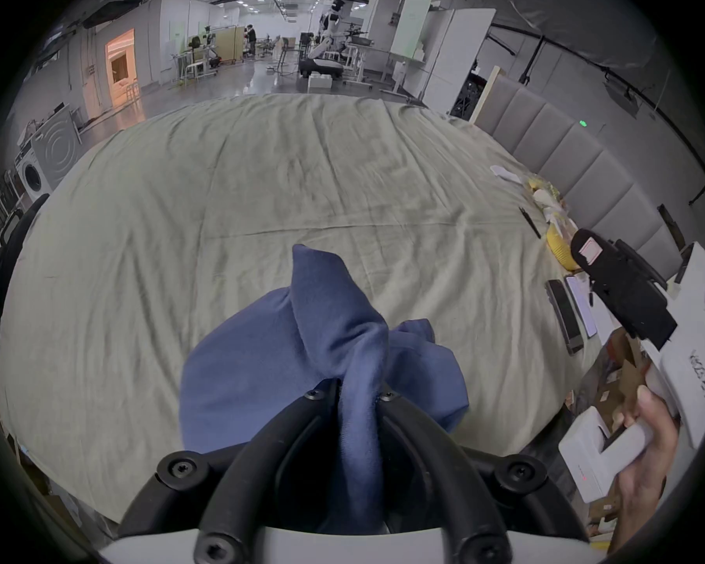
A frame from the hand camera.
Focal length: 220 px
Q1. Estimate the true distance between pixel (191,344) and pixel (258,99).
[A] 1.32 m
[B] 0.82 m
A1. B

Q2. Range to pixel (251,102)?
[A] 0.27 m
[B] 1.10 m
[C] 0.54 m
[D] 0.13 m
A2. C

Q3. Ranking pixel (191,344) and pixel (519,195) by distance from the camera, which comes out farther?
[A] pixel (519,195)
[B] pixel (191,344)
A3. A

Q4. Which is nearest the camera out of pixel (474,407) and pixel (258,99)?
[A] pixel (474,407)
[B] pixel (258,99)
A4. A

